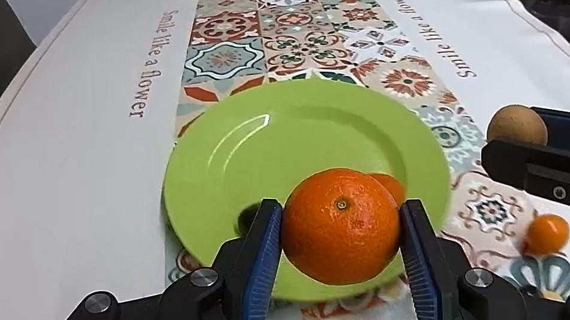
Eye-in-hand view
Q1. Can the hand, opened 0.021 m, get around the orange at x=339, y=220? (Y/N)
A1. N

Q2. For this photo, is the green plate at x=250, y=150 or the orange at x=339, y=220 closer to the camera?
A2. The orange

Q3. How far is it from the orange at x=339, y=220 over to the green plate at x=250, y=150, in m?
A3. 0.209 m

